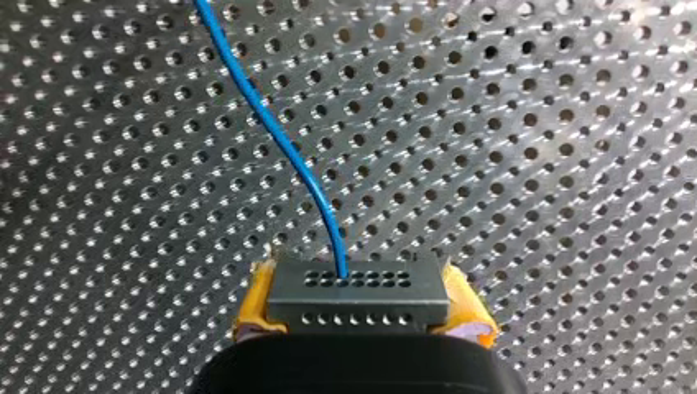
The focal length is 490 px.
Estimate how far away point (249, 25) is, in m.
0.28
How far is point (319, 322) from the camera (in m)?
0.11
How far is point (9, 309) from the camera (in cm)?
36.6
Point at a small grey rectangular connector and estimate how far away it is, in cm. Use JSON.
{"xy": [390, 296], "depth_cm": 11.0}
